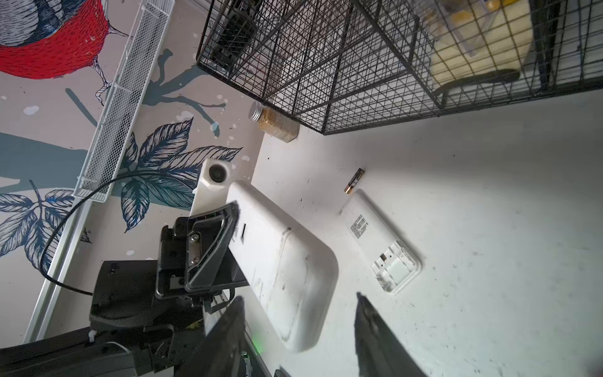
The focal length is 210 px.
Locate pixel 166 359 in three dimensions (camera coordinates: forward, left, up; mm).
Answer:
(257, 163, -198)

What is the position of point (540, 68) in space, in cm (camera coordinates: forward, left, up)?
(19.0, -21.7, 9.9)

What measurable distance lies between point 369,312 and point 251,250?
0.296 ft

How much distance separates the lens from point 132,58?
1.592 ft

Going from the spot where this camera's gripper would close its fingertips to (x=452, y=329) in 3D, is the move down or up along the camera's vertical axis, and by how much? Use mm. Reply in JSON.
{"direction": "down", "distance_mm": 81}

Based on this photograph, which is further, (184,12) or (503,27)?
(184,12)

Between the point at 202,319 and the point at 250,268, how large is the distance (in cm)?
20.7

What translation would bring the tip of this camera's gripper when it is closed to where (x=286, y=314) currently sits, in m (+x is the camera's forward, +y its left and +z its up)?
(0.014, 0.006, -0.012)

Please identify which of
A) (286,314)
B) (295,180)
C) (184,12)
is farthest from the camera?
(184,12)

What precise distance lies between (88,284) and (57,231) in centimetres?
14.1

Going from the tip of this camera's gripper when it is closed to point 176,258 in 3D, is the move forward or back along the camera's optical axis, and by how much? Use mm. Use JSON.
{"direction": "forward", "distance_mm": 115}

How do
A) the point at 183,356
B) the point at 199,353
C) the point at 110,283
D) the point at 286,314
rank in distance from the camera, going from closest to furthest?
the point at 199,353 → the point at 286,314 → the point at 110,283 → the point at 183,356

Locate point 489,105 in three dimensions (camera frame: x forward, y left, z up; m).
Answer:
(0.223, -0.201, 0.080)

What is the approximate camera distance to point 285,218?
5.20 inches

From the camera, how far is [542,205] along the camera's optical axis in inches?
7.04

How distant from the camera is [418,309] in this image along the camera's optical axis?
0.757ft

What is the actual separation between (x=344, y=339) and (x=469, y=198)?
0.750 feet

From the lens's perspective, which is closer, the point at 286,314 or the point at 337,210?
the point at 286,314

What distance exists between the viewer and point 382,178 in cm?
30.6

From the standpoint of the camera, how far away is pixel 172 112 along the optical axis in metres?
0.588

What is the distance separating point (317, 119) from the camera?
46.5cm

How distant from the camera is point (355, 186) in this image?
339 mm

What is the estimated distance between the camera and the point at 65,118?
0.473m

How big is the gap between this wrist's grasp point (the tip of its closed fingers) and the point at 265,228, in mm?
51

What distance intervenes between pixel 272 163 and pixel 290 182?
0.378ft

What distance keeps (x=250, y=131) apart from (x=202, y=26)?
0.997 feet
